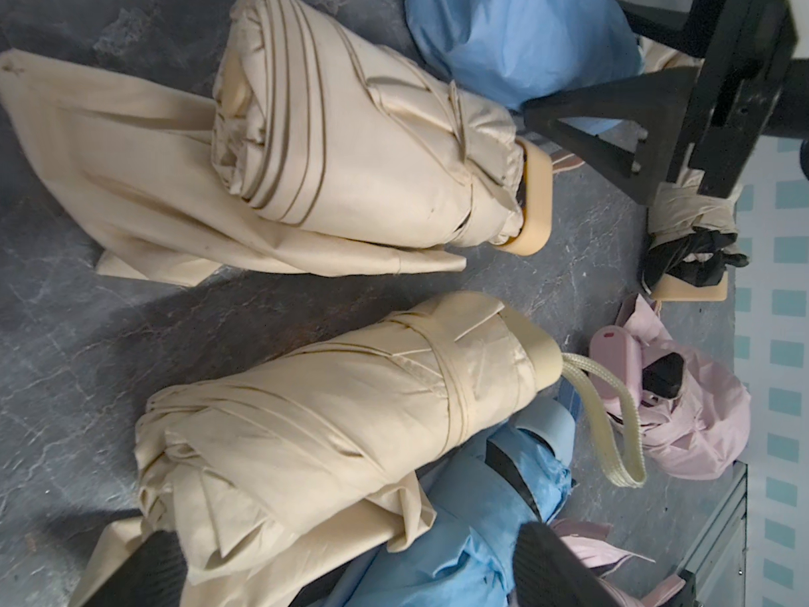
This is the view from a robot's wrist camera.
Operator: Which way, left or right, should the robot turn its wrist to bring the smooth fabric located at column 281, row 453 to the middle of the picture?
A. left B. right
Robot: A
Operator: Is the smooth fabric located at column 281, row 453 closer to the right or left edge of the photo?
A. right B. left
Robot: B
